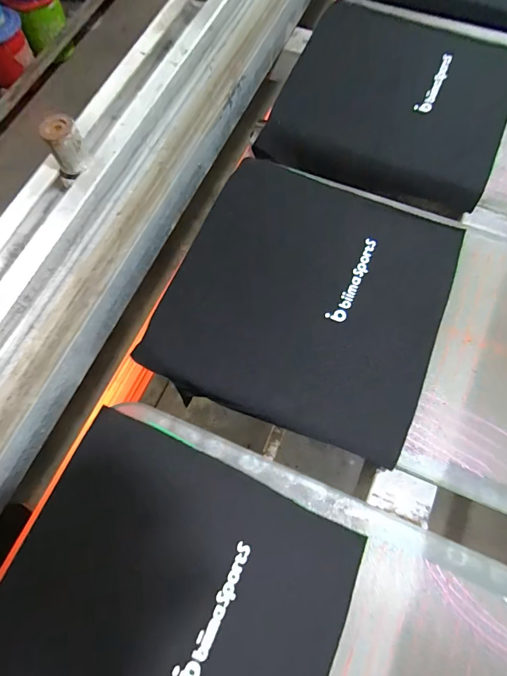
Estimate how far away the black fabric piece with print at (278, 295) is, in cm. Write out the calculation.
Edges: (179, 266), (431, 357)
True size ≈ 19.3 cm
Size in the image = √((431 − 179)² + (357 − 266)²) = 268 px
Focal length ≈ 370 px
Distance from the camera = focal length × true size ÷ size in the image = 370 × 19.3 ÷ 268 = 26.6 cm
